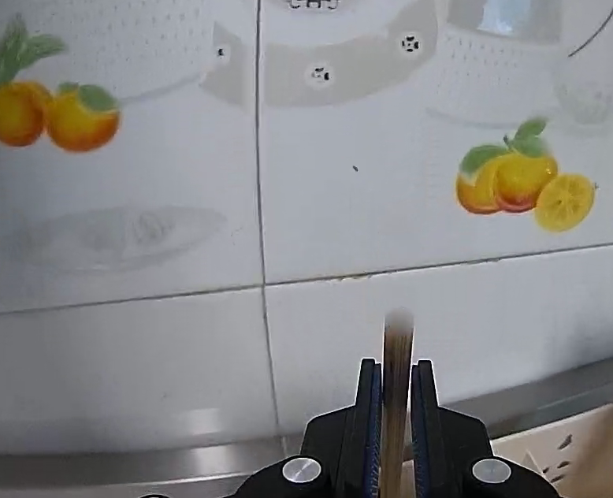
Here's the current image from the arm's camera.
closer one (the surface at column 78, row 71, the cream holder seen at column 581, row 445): The surface at column 78, row 71.
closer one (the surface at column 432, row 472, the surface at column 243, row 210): The surface at column 432, row 472.
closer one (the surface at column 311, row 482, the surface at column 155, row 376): The surface at column 311, row 482.
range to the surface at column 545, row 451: 25 centimeters.
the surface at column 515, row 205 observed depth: 25 centimeters.
